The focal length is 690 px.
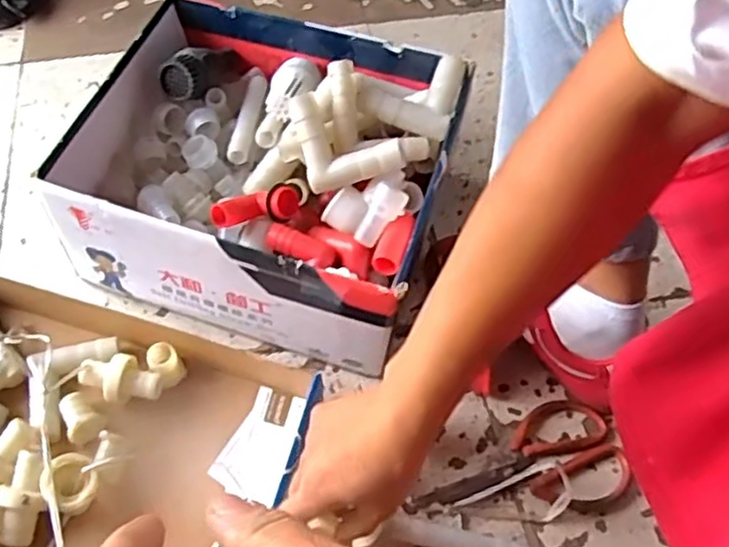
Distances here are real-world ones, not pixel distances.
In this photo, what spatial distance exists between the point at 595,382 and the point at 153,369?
1.375 feet

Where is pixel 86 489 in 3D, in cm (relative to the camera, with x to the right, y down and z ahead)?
(-24.1, 18.7, 58.0)

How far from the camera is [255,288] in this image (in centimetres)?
62.9

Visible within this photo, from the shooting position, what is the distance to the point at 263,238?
2.221 feet

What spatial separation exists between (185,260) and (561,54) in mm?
359

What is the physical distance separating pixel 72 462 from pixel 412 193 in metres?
0.41

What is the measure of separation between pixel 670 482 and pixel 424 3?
31.41 inches

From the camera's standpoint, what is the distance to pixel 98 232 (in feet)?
2.07

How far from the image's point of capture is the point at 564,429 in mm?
707

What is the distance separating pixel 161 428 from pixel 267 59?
1.413 ft

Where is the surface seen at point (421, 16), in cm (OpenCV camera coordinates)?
(8.0, -37.7, 102.8)

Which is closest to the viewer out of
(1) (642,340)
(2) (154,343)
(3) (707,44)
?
(3) (707,44)

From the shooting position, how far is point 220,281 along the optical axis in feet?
2.08

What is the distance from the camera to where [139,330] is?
66.6 centimetres

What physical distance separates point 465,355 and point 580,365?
0.994 ft

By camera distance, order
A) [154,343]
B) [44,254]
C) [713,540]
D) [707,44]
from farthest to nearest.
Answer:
1. [44,254]
2. [154,343]
3. [713,540]
4. [707,44]

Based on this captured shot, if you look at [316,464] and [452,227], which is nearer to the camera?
[316,464]

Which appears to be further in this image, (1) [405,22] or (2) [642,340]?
(1) [405,22]

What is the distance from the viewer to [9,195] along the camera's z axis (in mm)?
810

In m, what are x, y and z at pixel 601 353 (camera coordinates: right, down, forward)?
(0.212, 0.073, 0.663)

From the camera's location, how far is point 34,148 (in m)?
0.86

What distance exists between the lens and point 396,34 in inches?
39.57
